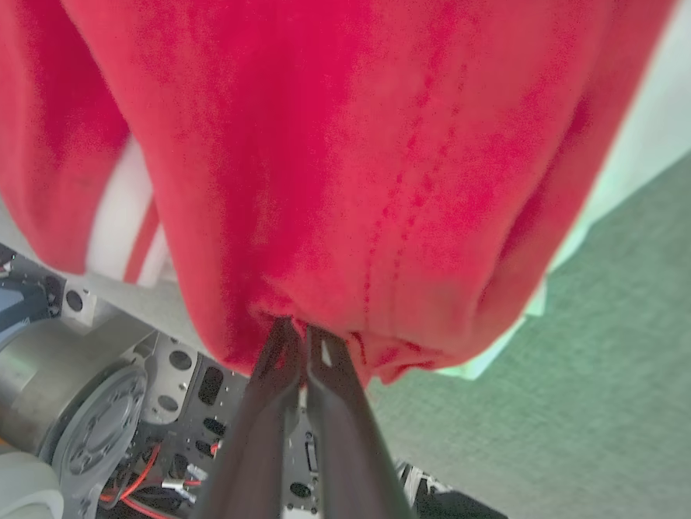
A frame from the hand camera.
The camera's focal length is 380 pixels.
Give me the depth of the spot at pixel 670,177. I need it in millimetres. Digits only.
76
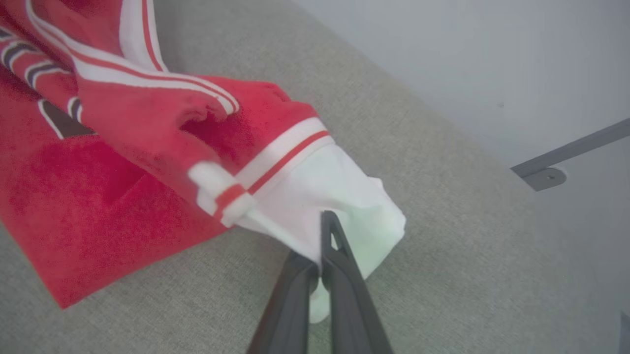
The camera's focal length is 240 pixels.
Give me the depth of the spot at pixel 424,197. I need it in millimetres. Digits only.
208
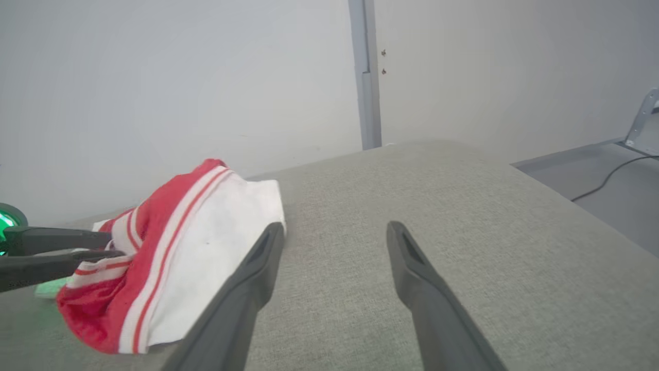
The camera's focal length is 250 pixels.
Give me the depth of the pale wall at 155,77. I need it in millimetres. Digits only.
465
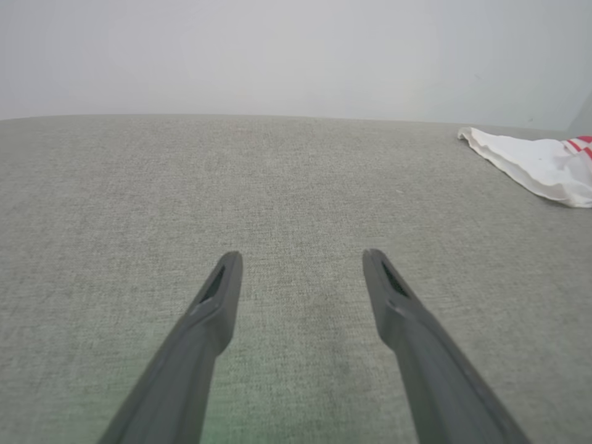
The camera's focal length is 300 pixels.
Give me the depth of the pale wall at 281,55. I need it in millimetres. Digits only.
446
